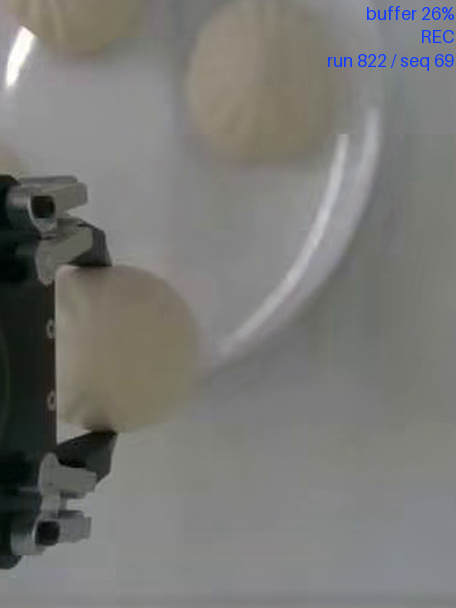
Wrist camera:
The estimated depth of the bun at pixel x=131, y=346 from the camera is 22.5 centimeters.
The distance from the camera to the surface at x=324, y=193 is 28.7 centimeters.
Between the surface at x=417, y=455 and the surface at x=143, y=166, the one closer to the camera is the surface at x=143, y=166.
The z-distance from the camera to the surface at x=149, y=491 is 34.3 centimeters.
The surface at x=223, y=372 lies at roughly 32.5 centimeters from the camera.
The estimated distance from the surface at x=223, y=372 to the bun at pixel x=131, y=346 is 11.1 centimeters.
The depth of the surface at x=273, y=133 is 28.5 centimeters.
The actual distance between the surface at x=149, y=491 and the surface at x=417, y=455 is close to 18.9 centimeters.
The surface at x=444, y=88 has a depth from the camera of 29.3 centimeters.
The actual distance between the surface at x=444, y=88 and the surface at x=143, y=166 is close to 17.9 centimeters.
